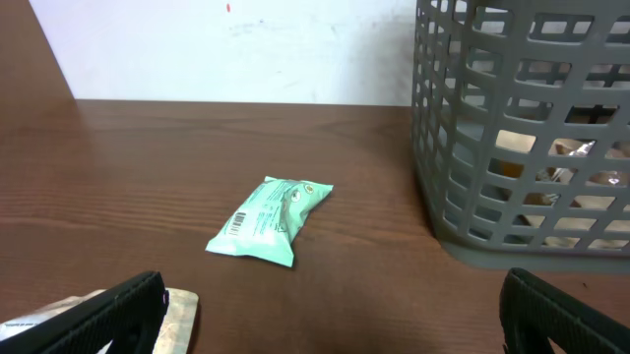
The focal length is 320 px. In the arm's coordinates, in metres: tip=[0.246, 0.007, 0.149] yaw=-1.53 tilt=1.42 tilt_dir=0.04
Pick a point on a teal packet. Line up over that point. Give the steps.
Teal packet: at (259, 231)
Going straight down, the gripper lands: below the image
Offset right in the image ≈ -0.053 m
Offset up in the image ≈ 0.153 m
Image right, in the arm's axes = (cos(yaw), sin(yaw)) = (cos(-1.53), sin(-1.53)) = (0.041, -0.999)
Image up, in the arm's axes = (-sin(yaw), cos(yaw)) = (0.999, 0.041)
Move = offset right × image right + offset up × image up = -0.053 × (0.041, -0.999) + 0.153 × (0.999, 0.041) = (0.151, 0.059) m
Target = tip + move = (0.246, 0.007) + (0.151, 0.059) = (0.397, 0.066) m
Length of the move = √(0.151² + 0.059²) = 0.162 m
Lined up to begin with (within 0.02 m)? 0.162 ≥ 0.02, so no
